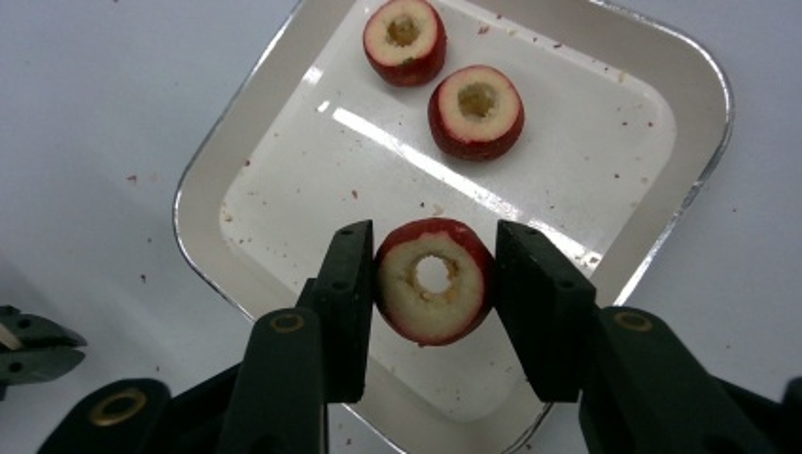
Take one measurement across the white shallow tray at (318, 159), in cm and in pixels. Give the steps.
True size: about 17.4 cm
Edge pixels: (193, 158), (715, 158)
Size in the image = 715 - 193 = 522 px
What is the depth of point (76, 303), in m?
0.185
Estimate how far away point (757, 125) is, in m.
0.129
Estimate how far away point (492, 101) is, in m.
0.133
